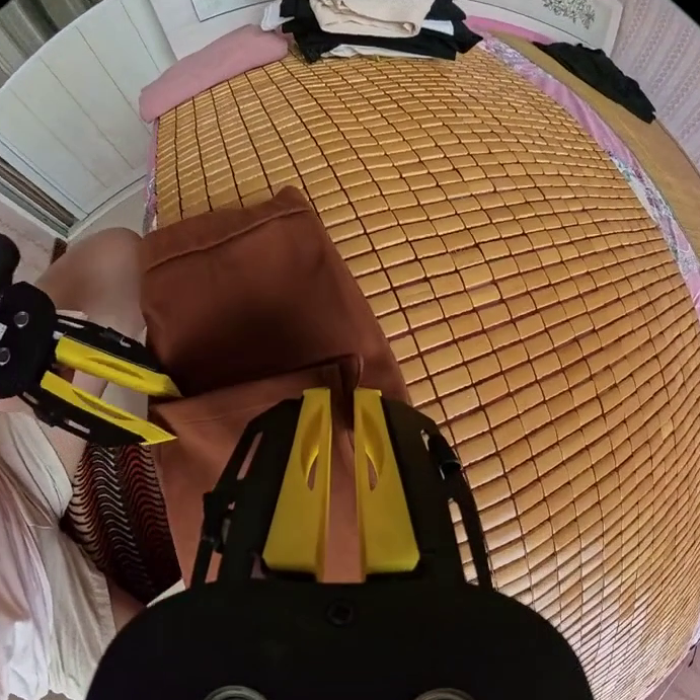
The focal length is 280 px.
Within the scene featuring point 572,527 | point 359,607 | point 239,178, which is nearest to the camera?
point 359,607

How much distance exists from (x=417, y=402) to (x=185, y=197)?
0.447 metres

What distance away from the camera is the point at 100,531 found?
30.3 centimetres

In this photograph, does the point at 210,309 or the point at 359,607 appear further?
the point at 210,309

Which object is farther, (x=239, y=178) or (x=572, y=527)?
(x=239, y=178)

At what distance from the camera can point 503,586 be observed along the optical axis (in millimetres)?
239

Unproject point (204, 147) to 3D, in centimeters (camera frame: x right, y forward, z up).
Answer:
(-25.1, 40.1, 37.2)

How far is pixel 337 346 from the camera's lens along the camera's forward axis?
0.267 meters

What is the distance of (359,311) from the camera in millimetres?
275

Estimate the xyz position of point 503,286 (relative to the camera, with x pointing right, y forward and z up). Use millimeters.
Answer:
(197, 335, 86)

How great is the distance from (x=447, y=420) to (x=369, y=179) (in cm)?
32.9

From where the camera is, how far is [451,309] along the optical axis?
1.067 ft

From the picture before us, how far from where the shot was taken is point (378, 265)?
330 millimetres

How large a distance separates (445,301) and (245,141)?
41.7 cm

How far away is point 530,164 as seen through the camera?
0.384m

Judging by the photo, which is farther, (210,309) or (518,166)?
(518,166)

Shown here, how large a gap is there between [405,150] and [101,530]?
804mm

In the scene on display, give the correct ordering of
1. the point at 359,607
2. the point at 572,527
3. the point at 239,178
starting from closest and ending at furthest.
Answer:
the point at 359,607 → the point at 572,527 → the point at 239,178

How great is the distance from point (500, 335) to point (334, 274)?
211 millimetres

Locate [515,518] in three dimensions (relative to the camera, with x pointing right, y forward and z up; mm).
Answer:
(197, 262, -188)

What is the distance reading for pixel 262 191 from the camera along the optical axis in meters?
0.360

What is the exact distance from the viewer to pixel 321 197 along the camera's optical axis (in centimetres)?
35.4

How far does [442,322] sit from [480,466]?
0.169 m
